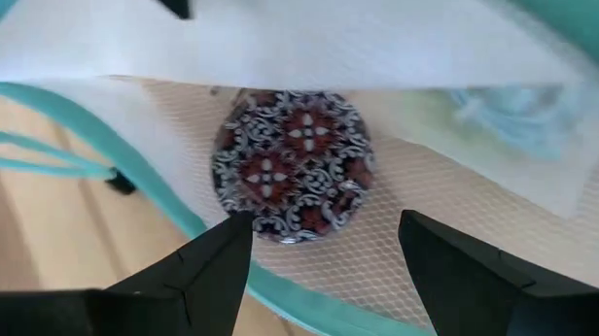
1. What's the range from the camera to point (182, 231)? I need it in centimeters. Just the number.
15.7
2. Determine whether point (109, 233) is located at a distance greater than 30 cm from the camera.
No.
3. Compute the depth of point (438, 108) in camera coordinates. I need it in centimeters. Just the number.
15.4
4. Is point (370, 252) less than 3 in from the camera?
No.
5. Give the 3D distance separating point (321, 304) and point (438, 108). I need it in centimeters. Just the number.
10.8
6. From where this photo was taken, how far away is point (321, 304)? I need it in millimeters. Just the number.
135
